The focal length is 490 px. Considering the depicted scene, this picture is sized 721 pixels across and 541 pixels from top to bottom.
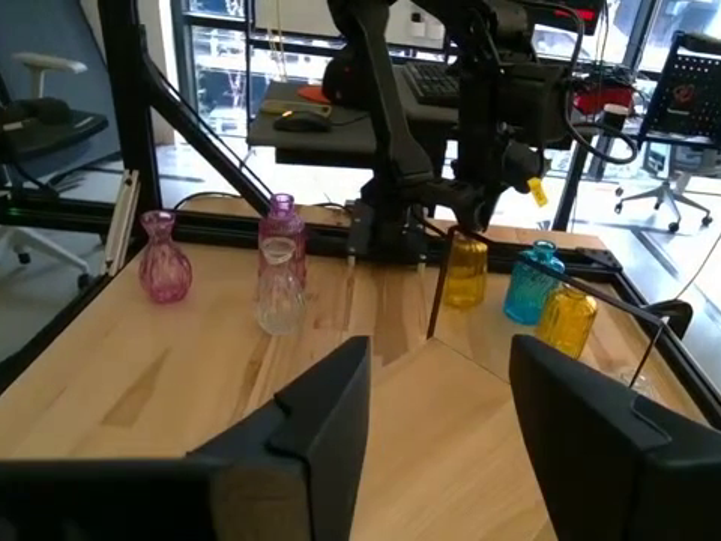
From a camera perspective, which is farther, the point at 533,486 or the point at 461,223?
the point at 461,223

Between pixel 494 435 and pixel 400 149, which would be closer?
pixel 494 435

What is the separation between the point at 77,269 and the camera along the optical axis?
85.87 inches

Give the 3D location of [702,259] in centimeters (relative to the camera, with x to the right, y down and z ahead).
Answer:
(212.1, -7.1, 286.2)

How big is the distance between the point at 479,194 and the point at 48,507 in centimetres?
56.2

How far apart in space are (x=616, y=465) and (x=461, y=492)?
34.3 centimetres

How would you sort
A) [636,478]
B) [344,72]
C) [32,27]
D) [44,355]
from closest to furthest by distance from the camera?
[636,478]
[44,355]
[344,72]
[32,27]

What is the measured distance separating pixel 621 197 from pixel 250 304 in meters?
3.364

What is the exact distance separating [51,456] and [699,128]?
8.680ft

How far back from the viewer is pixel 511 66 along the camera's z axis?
0.496m

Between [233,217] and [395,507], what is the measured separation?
58.1 cm

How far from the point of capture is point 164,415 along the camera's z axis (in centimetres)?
47.7

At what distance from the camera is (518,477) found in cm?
38.4

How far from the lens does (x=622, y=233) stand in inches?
121.25

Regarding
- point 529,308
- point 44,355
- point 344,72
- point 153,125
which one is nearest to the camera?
point 44,355

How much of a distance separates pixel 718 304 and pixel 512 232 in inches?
87.36

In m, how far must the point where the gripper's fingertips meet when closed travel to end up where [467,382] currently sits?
0.389

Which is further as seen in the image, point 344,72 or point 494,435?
point 344,72

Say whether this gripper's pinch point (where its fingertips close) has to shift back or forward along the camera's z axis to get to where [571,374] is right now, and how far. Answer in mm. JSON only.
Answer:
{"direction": "back", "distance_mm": 29}

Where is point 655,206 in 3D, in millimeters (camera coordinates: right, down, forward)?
(2139, -464, 3375)

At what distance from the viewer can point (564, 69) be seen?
47.8 centimetres

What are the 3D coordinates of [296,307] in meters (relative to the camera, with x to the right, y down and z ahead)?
(-0.073, 0.043, 0.582)

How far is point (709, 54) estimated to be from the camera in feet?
6.630

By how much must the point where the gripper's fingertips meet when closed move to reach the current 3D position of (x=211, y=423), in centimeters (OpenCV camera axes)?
(-15.9, 12.5, 36.3)

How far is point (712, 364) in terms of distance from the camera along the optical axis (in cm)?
197.7

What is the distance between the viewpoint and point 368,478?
378 mm

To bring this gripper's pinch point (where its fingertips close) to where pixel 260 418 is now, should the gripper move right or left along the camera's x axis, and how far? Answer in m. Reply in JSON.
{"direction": "left", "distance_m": 0.033}
